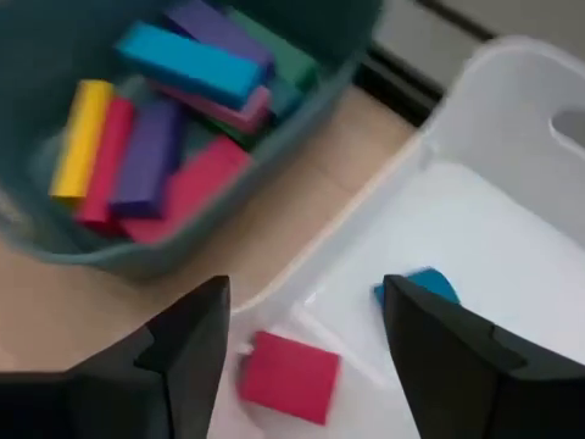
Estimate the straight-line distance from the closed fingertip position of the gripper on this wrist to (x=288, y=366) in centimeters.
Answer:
7.5

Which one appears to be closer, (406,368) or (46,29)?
(406,368)

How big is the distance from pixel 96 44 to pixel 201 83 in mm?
76

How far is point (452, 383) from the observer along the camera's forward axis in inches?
2.85

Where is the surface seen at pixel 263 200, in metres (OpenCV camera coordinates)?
(-0.017, -0.011, 0.223)

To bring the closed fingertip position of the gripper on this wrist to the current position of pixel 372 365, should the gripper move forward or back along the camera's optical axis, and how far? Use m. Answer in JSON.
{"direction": "forward", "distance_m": 0.079}

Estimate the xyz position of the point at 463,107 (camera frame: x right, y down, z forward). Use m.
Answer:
(0.078, -0.051, 0.184)

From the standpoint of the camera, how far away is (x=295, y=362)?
17.1 centimetres

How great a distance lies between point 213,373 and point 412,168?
16.3 centimetres

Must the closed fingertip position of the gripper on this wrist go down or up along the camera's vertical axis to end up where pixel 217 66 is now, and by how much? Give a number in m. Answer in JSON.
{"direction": "up", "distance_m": 0.098}

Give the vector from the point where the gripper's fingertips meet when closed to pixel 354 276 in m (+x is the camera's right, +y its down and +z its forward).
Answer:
(0.028, 0.010, 0.095)

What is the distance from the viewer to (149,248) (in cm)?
14.3

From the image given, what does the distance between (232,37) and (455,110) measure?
131 millimetres

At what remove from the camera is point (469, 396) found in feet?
0.22

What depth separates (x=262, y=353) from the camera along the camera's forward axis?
170 millimetres

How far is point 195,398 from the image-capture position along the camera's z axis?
0.07 metres

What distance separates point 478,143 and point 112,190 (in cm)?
18.9

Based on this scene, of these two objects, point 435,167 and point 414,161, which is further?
point 435,167

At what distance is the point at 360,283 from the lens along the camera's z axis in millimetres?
203

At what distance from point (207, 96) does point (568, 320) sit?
8.41 inches

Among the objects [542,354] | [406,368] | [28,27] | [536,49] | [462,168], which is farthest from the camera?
[462,168]

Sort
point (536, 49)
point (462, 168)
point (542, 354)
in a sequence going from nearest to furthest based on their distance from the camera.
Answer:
point (542, 354), point (536, 49), point (462, 168)

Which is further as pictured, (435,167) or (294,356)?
(435,167)

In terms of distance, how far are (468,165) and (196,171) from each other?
0.501 feet

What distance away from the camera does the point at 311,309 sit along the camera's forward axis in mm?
198

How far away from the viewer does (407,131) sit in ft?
0.80

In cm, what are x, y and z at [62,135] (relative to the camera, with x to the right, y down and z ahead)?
(-13.8, -5.0, 22.7)
